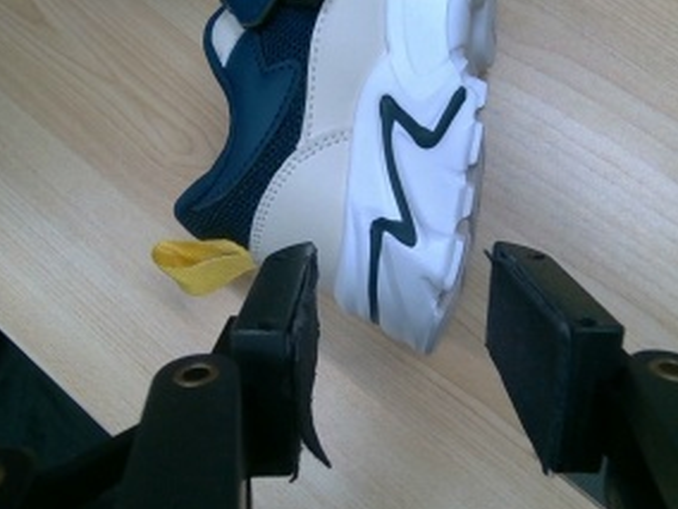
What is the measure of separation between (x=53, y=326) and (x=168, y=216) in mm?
70

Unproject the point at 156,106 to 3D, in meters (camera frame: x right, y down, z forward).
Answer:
(-0.084, -0.069, 0.242)

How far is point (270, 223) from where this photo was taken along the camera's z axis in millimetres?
164

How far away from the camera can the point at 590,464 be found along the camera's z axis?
0.243ft

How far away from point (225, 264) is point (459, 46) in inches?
4.10

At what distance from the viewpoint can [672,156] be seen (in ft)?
0.672

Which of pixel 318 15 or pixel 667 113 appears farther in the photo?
pixel 667 113

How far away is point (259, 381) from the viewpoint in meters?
0.074

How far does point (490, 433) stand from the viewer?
0.665 feet

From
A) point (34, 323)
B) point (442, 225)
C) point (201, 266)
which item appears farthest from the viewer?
point (34, 323)

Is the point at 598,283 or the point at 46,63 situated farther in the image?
the point at 46,63

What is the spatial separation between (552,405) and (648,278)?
0.158 metres

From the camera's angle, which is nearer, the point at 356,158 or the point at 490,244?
the point at 356,158

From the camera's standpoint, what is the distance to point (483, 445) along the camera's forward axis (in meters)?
0.202

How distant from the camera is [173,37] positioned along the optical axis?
0.246m

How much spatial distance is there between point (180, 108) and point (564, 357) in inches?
8.49

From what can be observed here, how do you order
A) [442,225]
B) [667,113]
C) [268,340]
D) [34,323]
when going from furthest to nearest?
[34,323], [667,113], [442,225], [268,340]

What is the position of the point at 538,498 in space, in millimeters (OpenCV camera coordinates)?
(77, 94, 197)

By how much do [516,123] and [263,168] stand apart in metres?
0.118

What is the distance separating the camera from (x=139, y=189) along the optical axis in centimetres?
23.8

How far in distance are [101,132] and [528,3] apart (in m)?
0.202

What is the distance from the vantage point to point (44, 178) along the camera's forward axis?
246 millimetres

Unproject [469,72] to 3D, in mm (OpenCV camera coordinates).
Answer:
(37, -52, 145)
